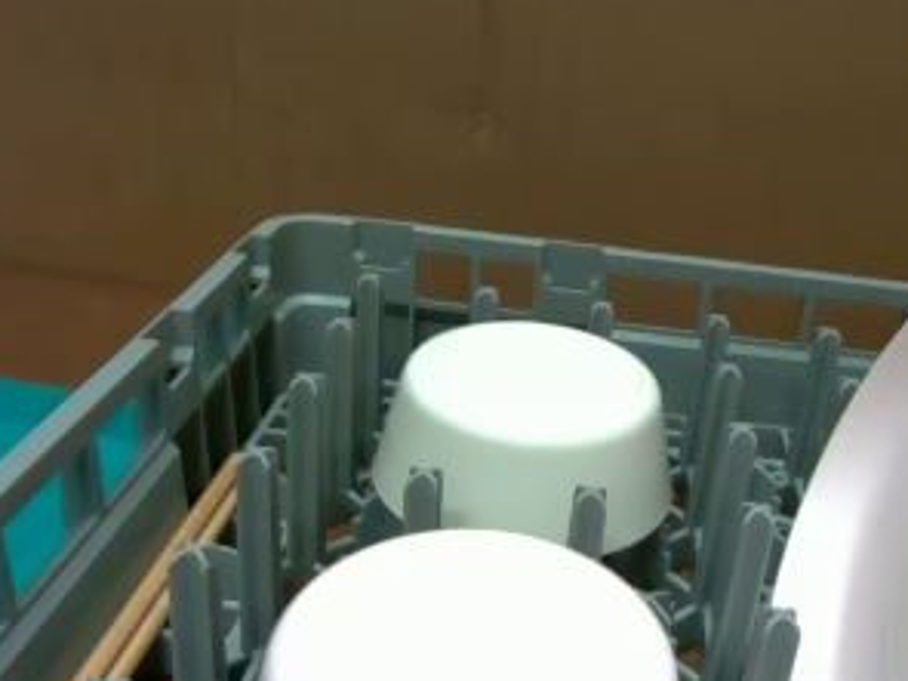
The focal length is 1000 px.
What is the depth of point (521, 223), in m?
0.596
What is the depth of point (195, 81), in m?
0.586
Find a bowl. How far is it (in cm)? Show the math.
Location: (527, 402)
Endpoints: (391, 408), (665, 450)
Apparent size = sqrt((665 - 391)^2 + (450 - 408)^2) = 277 px
Real size ≈ 10.1 cm
Depth = focal length * real size / apparent size = 1000 * 10.1 / 277 = 36.5 cm
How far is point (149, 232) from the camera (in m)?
0.628
